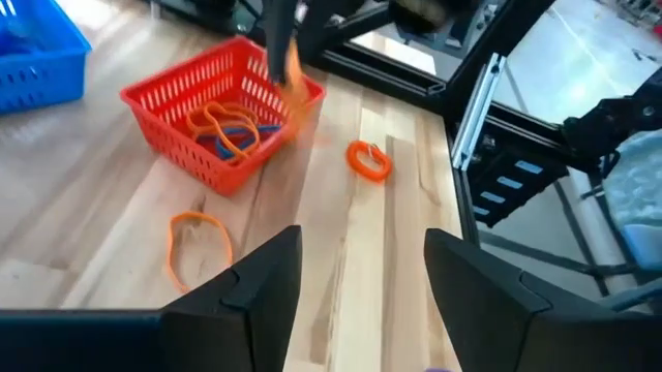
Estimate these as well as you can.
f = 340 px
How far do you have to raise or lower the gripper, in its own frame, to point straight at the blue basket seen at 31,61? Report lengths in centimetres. 6.0 up
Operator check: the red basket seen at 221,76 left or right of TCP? left
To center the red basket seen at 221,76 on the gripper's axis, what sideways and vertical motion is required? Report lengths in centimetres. 12.9 left, 4.6 up
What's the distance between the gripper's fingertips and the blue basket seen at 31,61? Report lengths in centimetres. 29.5
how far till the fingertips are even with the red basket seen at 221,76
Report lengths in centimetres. 27.5
